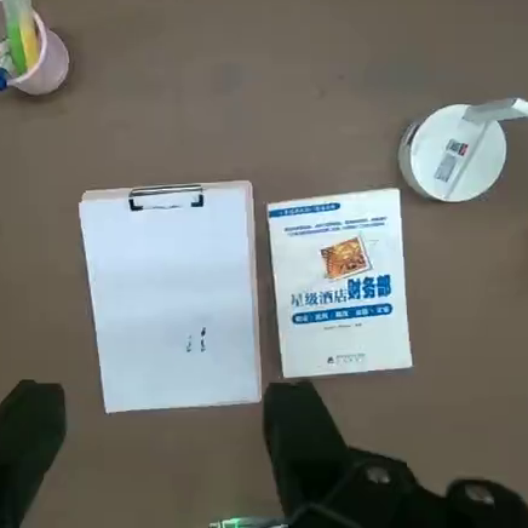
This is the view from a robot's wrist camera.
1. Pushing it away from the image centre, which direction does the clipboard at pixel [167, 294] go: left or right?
left
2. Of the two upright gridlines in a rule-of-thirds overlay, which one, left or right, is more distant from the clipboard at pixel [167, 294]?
right
